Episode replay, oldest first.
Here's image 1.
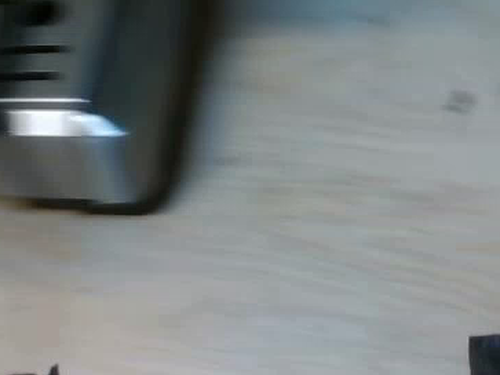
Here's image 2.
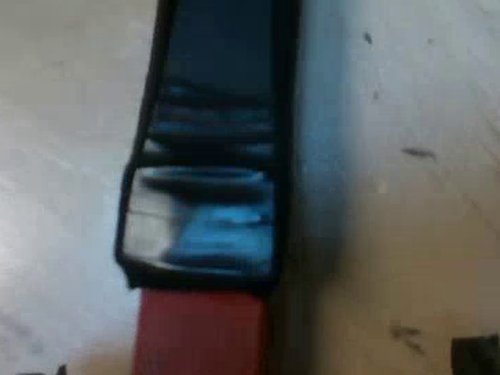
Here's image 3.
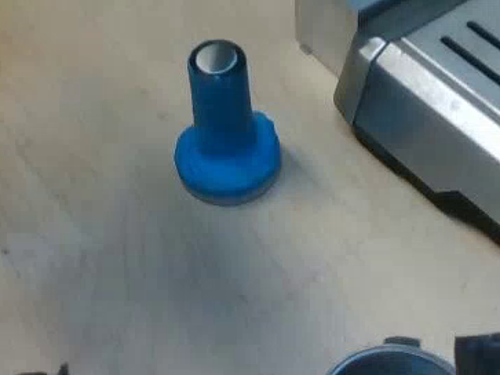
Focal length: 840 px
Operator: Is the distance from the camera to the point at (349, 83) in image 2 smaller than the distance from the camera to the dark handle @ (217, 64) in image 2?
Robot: no
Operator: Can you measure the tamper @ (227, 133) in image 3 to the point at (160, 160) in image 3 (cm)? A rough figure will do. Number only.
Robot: 5
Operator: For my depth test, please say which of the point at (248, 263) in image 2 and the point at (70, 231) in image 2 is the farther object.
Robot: point at (70, 231) in image 2
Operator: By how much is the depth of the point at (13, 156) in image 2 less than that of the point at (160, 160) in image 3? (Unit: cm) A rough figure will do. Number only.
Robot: 27
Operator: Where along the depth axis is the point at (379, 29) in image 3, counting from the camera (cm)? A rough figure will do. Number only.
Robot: 39
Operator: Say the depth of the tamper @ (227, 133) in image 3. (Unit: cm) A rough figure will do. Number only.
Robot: 38
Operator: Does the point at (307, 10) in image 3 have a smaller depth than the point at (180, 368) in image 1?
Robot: no
